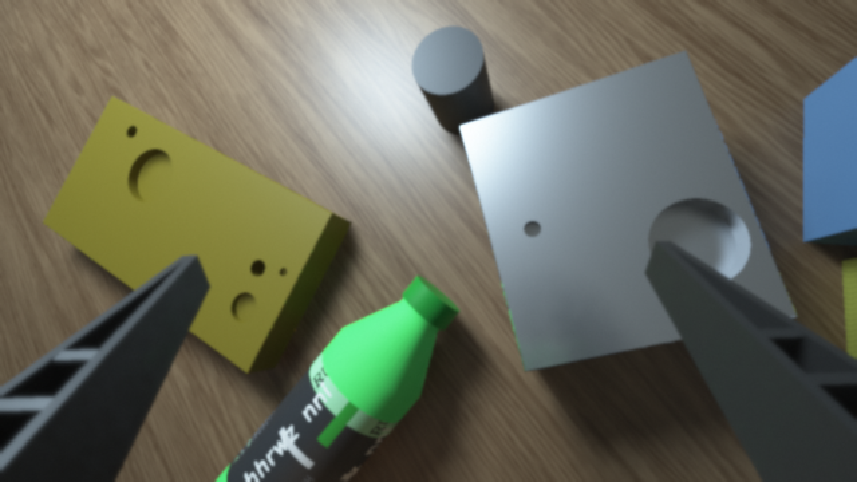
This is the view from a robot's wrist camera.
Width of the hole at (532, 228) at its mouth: 8 millimetres
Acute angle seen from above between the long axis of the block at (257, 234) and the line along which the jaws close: 30°
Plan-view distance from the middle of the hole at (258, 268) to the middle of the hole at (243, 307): 25 millimetres
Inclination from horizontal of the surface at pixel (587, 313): 0°
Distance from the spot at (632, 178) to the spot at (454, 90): 97 millimetres
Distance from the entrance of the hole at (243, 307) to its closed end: 5 millimetres
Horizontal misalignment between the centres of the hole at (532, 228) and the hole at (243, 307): 177 millimetres
